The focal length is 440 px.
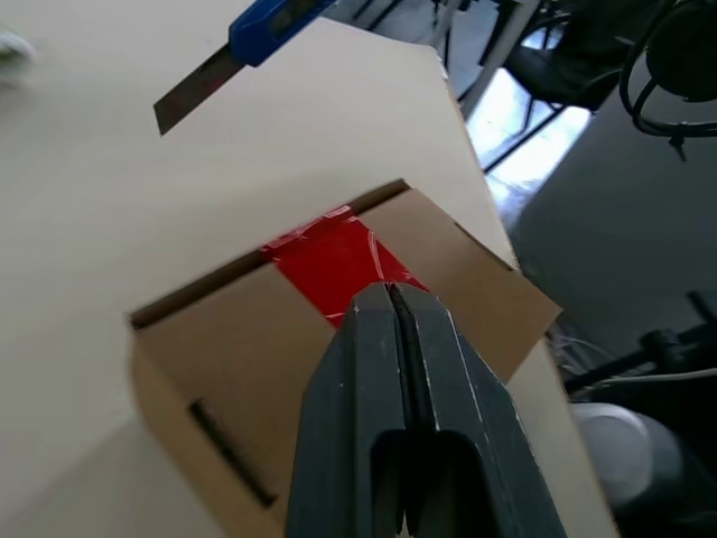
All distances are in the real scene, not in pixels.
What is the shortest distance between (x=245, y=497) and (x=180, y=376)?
0.104 ft

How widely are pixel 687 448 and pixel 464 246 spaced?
335mm

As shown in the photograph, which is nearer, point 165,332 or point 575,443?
point 165,332

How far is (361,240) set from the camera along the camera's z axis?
152 mm

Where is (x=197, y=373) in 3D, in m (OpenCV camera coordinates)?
(-0.039, 0.025, 0.107)

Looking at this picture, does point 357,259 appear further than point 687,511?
No

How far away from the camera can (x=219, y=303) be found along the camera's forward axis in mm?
120

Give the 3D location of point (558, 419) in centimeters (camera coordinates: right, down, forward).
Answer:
(9.3, 6.8, 20.1)

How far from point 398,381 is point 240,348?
6.3cm

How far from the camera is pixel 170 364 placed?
107 mm

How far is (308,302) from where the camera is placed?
0.425ft

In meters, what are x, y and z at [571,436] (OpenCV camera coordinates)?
(0.097, 0.075, 0.197)

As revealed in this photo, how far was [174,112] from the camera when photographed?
13.3 centimetres

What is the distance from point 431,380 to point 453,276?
9.7cm

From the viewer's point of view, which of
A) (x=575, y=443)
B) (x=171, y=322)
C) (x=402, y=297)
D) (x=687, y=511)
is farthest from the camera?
(x=687, y=511)

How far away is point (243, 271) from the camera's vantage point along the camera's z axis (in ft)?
0.434

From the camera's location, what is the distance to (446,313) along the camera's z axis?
7.6 cm

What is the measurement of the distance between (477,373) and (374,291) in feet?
0.092

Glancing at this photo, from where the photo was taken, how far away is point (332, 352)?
72mm

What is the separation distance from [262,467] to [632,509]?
1.211ft

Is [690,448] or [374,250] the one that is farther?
[690,448]

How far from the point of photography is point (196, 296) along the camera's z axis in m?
0.122

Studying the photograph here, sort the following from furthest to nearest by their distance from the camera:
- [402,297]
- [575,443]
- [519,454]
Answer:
1. [575,443]
2. [402,297]
3. [519,454]
